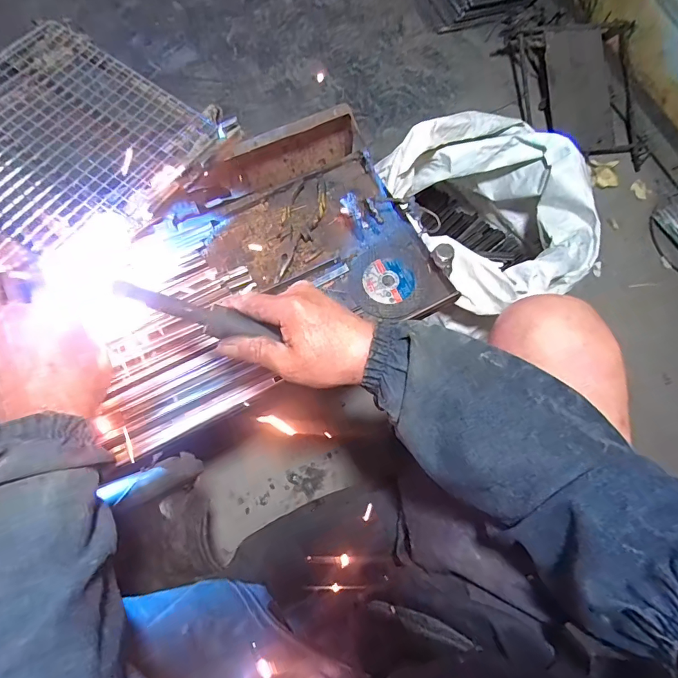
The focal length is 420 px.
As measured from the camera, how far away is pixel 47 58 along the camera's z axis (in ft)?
1.511

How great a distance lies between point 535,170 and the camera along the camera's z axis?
2.417 feet

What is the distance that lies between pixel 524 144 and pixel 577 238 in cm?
19.1

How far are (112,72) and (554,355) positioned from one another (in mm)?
534

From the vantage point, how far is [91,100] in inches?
17.43

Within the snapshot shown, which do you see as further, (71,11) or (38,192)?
(71,11)

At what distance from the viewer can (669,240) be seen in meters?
1.030

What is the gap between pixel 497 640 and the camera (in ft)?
1.191

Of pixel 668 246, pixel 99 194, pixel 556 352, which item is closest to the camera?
pixel 556 352

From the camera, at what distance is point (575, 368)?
355mm

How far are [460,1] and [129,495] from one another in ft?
4.619

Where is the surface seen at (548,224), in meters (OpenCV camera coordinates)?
(0.358, -0.195, 0.717)

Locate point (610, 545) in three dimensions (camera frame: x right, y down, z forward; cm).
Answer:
(16.8, 12.8, 26.0)

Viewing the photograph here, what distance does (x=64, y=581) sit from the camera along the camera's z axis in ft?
0.759

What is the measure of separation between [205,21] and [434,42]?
2.166ft

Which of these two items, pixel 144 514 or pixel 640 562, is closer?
pixel 640 562

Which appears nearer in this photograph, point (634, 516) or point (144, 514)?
point (634, 516)

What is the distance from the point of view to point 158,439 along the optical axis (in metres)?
0.425

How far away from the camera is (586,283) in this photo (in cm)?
102.1

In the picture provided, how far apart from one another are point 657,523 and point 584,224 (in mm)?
559

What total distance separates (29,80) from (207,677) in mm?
614

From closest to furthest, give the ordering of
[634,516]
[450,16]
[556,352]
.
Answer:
[634,516]
[556,352]
[450,16]

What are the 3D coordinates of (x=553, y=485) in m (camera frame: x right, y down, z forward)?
(0.152, 0.104, 0.297)
